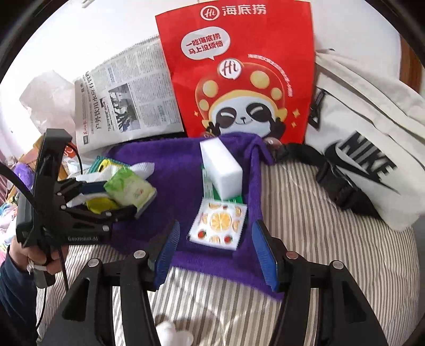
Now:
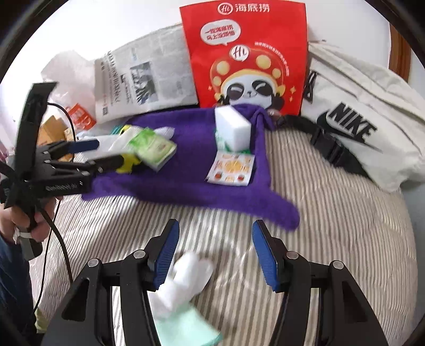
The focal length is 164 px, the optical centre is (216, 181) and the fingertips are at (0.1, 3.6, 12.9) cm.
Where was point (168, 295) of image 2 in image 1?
out of view
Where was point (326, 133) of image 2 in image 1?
[335, 170]
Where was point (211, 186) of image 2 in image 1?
[194, 245]
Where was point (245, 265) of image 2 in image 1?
[228, 335]
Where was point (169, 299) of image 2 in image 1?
out of view
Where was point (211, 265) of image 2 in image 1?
[191, 336]
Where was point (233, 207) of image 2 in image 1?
[218, 273]
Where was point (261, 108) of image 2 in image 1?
[258, 137]
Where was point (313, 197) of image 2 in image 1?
[314, 255]
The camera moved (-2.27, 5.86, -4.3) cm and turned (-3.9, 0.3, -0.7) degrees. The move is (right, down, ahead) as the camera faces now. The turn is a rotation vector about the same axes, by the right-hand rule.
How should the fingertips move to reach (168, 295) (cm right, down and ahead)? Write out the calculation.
Same point in image 1: out of view, so can't triangulate
Depth ≈ 12.6 cm
Right of the camera ≈ -4.6 cm
Down from the camera ≈ 11.1 cm
Offset = (right, down, depth) - fingertips = (-4.6, 11.1, 12.6) - (0.1, 3.6, 12.9) = (-4.7, 7.5, -0.3) cm
Between the fingers? no
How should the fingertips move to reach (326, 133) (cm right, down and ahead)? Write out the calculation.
Same point in image 1: (335, 170)
Lens distortion: too large to triangulate
Depth ≈ 23.7 cm
Right of the camera ≈ 19.9 cm
Down from the camera ≈ -8.6 cm
Offset = (right, down, depth) - fingertips = (19.9, -8.6, 23.7) - (0.1, 3.6, 12.9) = (19.8, -12.2, 10.8) cm
Between the fingers? no
